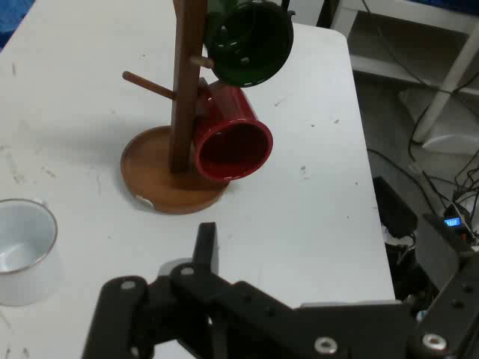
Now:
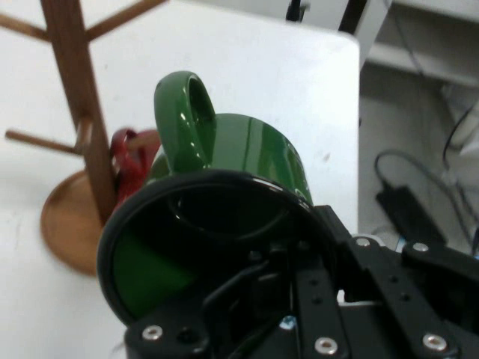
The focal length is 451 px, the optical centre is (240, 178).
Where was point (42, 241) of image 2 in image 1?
[120, 187]
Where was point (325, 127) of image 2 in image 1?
[332, 100]
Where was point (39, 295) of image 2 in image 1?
[128, 227]
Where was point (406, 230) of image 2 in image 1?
[386, 213]
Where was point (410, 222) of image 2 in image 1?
[388, 206]
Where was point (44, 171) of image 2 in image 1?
[110, 136]
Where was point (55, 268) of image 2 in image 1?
[136, 207]
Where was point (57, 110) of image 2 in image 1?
[109, 90]
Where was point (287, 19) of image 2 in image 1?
hidden
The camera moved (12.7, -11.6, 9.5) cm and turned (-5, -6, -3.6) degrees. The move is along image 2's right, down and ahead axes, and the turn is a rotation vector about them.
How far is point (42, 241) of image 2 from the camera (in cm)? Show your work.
In image 1: (120, 187)
Lens distortion: small
With the camera's turn undone = (120, 187) rotated by (5, 6, 3.6) degrees = (170, 142)
Shift in x = 170 - 42 = 128 px
Pixels from centre = 170 - 240 = -70 px
Depth = (focal length × move right - pixels from centre × move ahead) / shift = (451 × 12.7 - (-70) × 9.5) / 128 = (5727.7 - (-665)) / 128 = 6392.7 / 128 = 49.9 cm
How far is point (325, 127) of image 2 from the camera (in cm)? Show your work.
In image 1: (332, 100)
Lens distortion: small
With the camera's turn undone = (332, 100) rotated by (5, 6, 3.6) degrees = (391, 64)
Shift in x = 391 - 325 = 66 px
Pixels from centre = 391 - 240 = 151 px
Depth = (focal length × move right - pixels from centre × move ahead) / shift = (451 × 12.7 - 151 × 9.5) / 66 = (5727.7 - 1434.5) / 66 = 4293.2 / 66 = 65.0 cm
